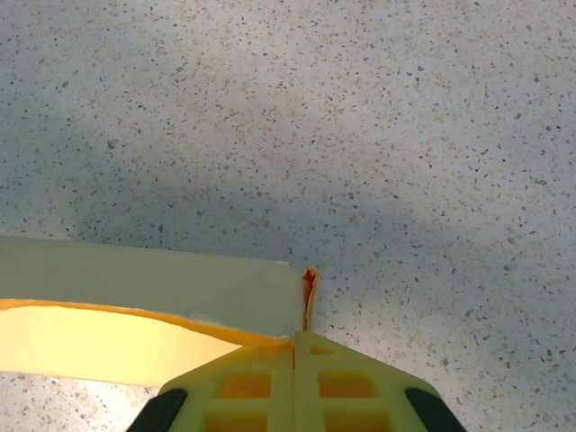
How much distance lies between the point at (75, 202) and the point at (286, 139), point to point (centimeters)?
About 14.8 cm apart.

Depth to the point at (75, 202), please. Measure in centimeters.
Somewhere near 23.5 cm.

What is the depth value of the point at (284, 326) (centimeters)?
8.9 cm, roughly.

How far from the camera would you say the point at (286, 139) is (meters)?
0.237 m from the camera.

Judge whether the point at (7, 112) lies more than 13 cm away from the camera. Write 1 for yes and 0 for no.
1

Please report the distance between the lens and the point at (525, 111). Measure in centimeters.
Roughly 23.4 cm.

